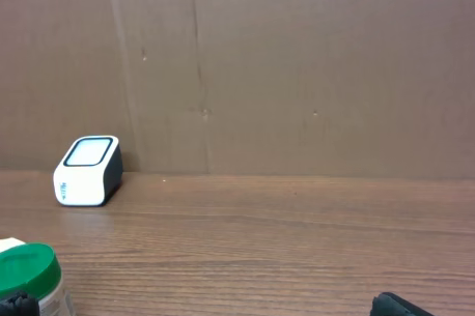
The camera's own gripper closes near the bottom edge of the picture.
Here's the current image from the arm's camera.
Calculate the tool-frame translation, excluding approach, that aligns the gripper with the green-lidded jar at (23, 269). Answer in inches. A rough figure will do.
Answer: left 6 in, down 4 in
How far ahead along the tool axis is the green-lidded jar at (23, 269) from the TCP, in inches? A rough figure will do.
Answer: about 6 in
